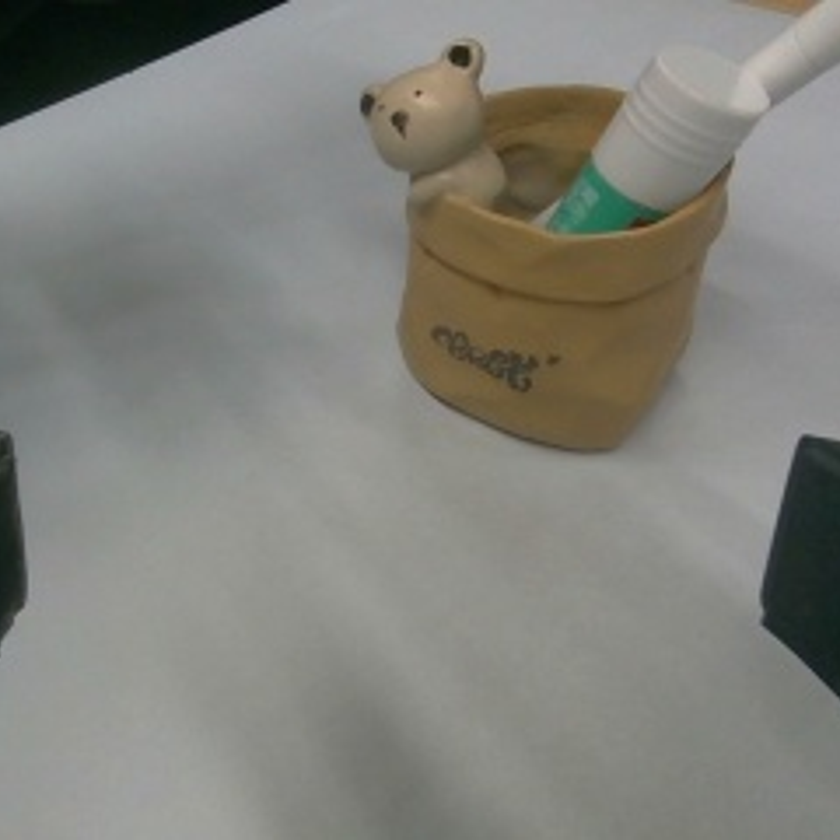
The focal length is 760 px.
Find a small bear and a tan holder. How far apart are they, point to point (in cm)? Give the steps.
Small bear: pixel (421, 110), depth ≈ 17.3 cm
Tan holder: pixel (544, 323), depth ≈ 18.8 cm
Offset across the image ≈ 5.7 cm
Depth offset = 18.8 − 17.3 = 1.5 cm
Distance = √(offset across the image² + depth offset²) = √(5.7² + 1.5²) = 5.9 cm
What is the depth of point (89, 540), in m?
0.236
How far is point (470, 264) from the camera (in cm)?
18.9
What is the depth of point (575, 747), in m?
0.169
